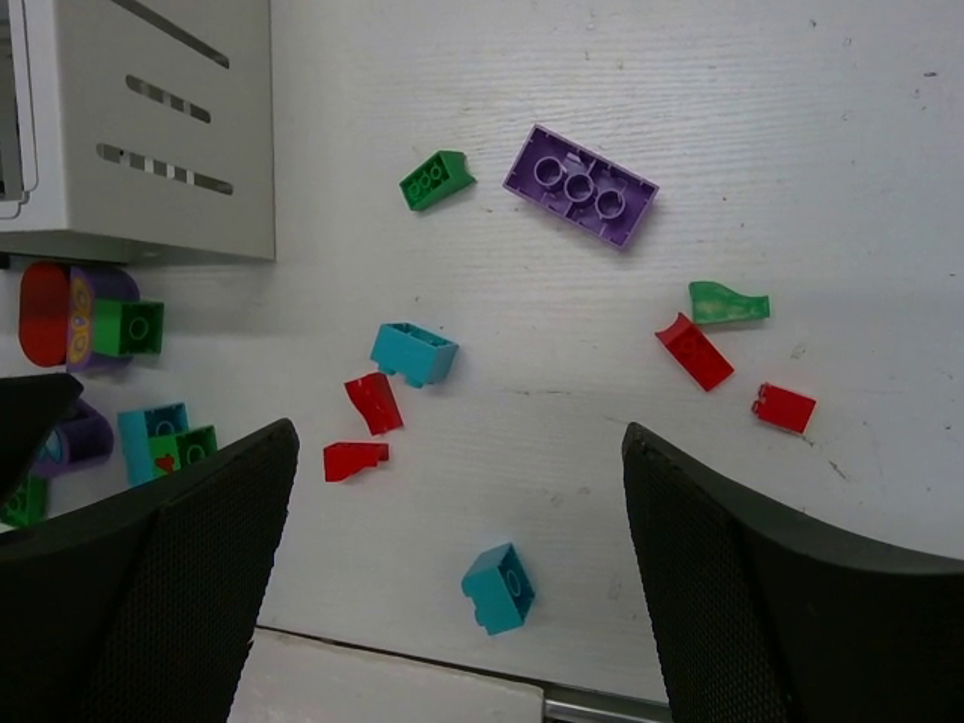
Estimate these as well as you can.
### Seen from the wrist camera, should the robot steer its gripper right or left to approach the small purple studded plastic brick @ (558, 173)?
A) left
B) right
B

### If a wipe transition reveals the image starting from the left edge, is the gripper revealed after or before the small purple studded plastic brick @ (558, 173)?
A) after
B) before
B

